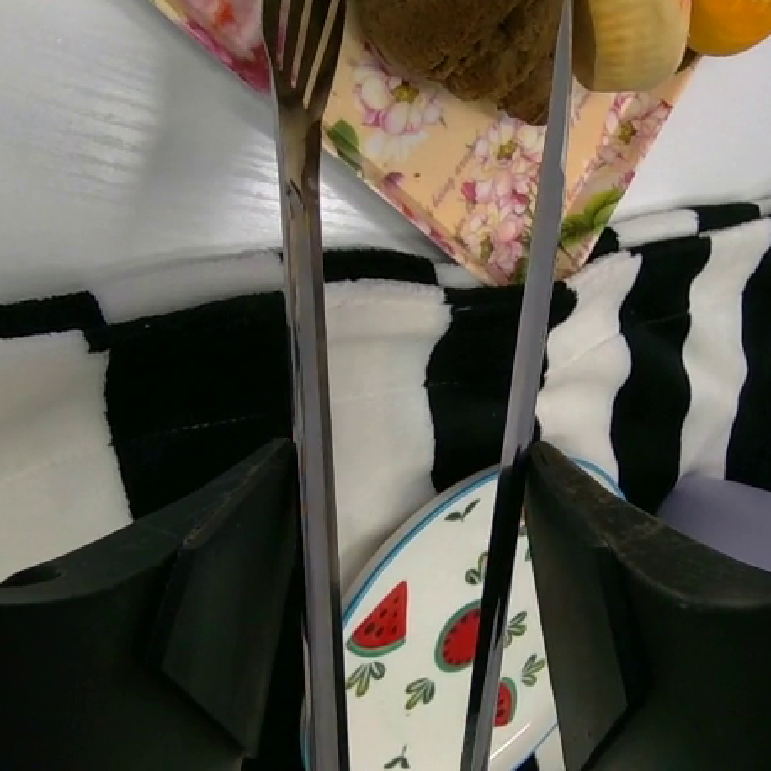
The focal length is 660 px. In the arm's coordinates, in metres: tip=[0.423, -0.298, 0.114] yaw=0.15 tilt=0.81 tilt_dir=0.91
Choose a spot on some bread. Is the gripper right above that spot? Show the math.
Bread: pixel (448, 31)
Where the gripper would land: (264, 356)
Gap right in the picture ≈ 0.049 m
Gap up in the picture ≈ 0.093 m
Picture right, in the arm's axes = (cos(yaw), sin(yaw)) = (cos(0.15), sin(0.15)) = (0.989, 0.149)
Picture up, in the arm's axes = (-sin(yaw), cos(yaw)) = (-0.149, 0.989)
Move = gap right · picture right + gap up · picture up = 0.049 · (0.989, 0.149) + 0.093 · (-0.149, 0.989) = (0.035, 0.099) m
Target = tip + move = (0.423, -0.298) + (0.035, 0.099) = (0.458, -0.199) m
Distance to move = √(0.035² + 0.099²) = 0.105 m
Lined up (within 0.02 m)? 0.105 ≥ 0.02, so no
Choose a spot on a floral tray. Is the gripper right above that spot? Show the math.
Floral tray: pixel (448, 174)
Where the gripper would land: (264, 356)
Gap right in the picture ≈ 0.081 m
Gap up in the picture ≈ 0.052 m
Picture right, in the arm's axes = (cos(yaw), sin(yaw)) = (cos(0.15), sin(0.15)) = (0.989, 0.149)
Picture up, in the arm's axes = (-sin(yaw), cos(yaw)) = (-0.149, 0.989)
Move = gap right · picture right + gap up · picture up = 0.081 · (0.989, 0.149) + 0.052 · (-0.149, 0.989) = (0.072, 0.063) m
Target = tip + move = (0.423, -0.298) + (0.072, 0.063) = (0.495, -0.235) m
Distance to move = √(0.072² + 0.063²) = 0.096 m
Lined up (within 0.02 m)? 0.096 ≥ 0.02, so no
